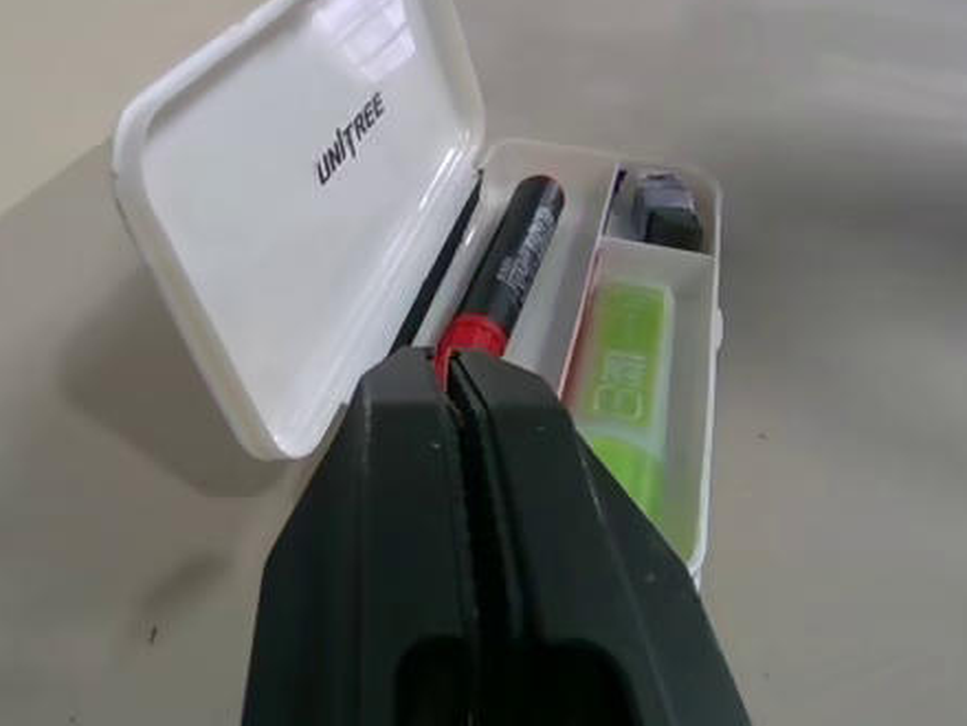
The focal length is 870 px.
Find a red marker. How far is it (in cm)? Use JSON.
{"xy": [482, 326], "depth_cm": 21.8}
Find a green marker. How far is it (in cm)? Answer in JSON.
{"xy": [618, 388], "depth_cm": 20.9}
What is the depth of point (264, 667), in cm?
6.1
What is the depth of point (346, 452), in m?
0.07
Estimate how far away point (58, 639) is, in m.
0.16
